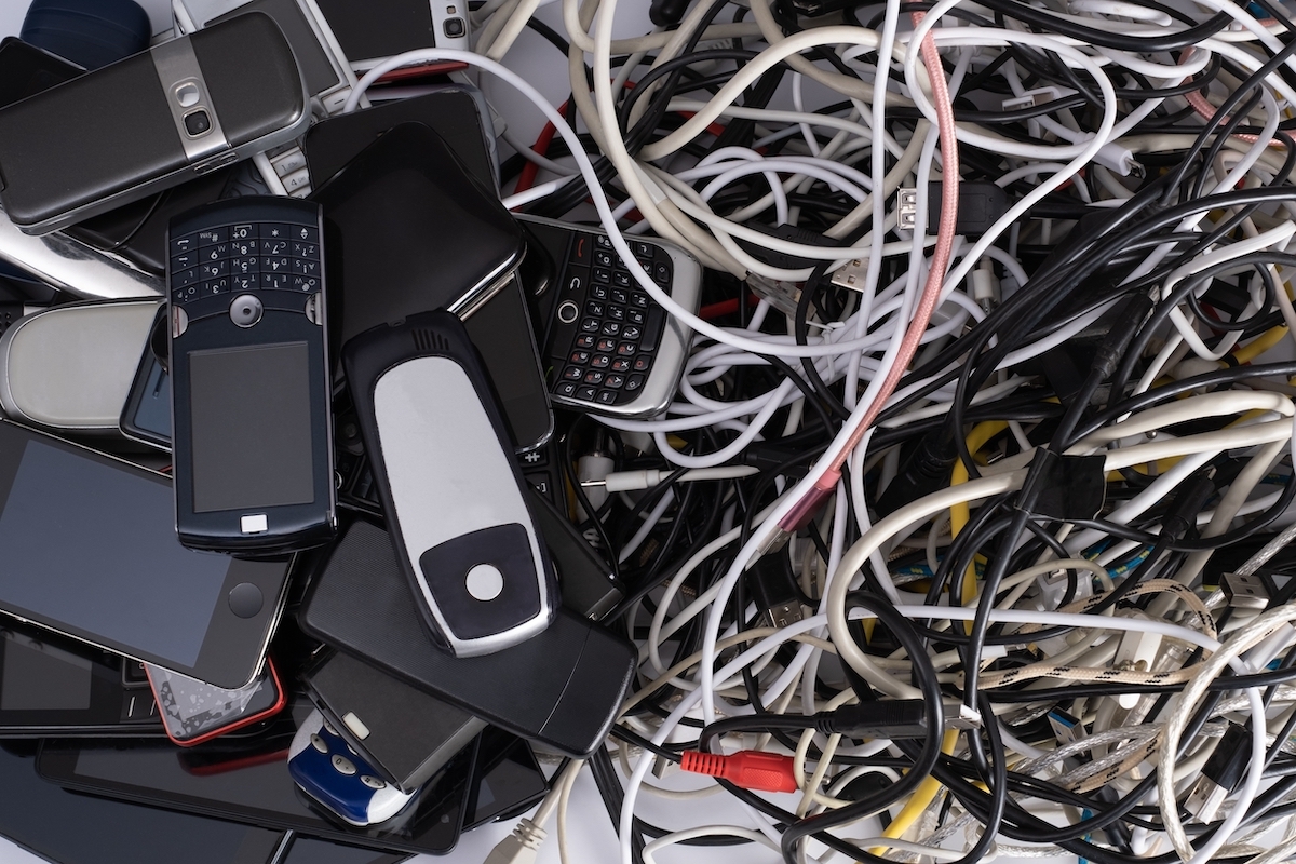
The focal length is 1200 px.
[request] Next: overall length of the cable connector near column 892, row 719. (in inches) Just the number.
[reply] 1.9
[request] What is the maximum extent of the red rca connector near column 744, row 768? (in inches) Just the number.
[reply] 1.5
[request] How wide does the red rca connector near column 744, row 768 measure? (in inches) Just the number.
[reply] 0.5
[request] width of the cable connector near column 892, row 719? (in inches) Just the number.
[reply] 0.5
